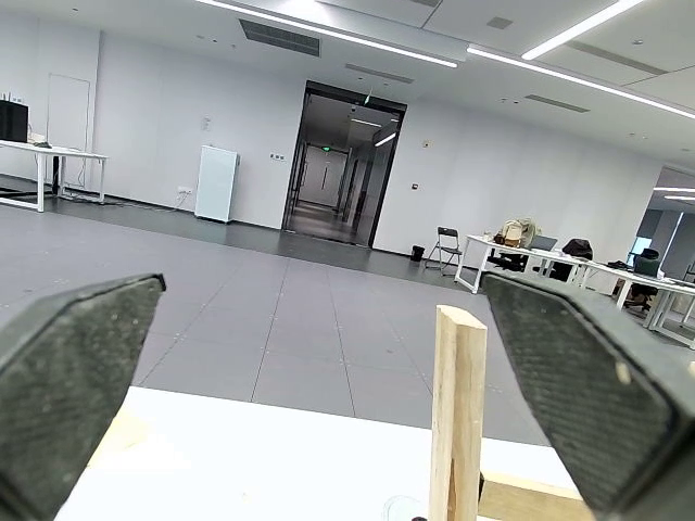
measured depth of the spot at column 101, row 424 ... 2.9 in
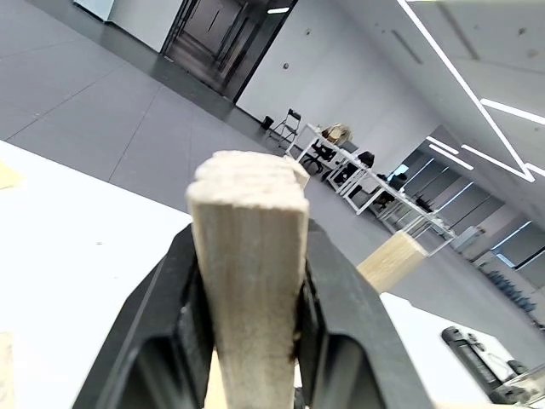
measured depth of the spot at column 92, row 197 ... 14.2 in
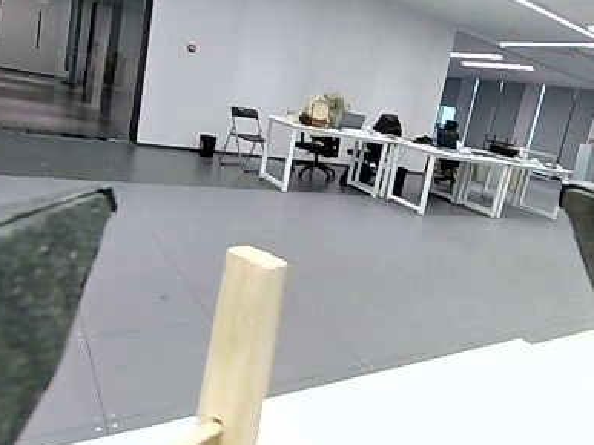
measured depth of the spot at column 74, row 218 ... 3.6 in
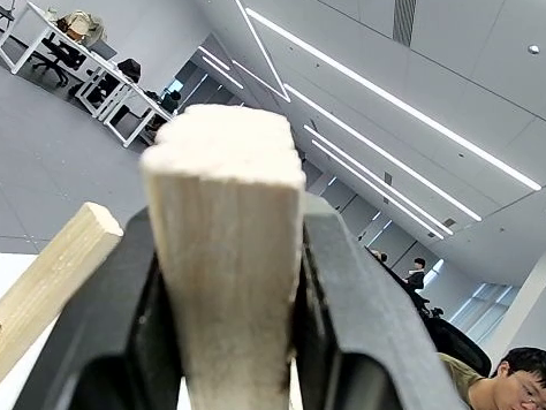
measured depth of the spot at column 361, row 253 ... 2.5 in
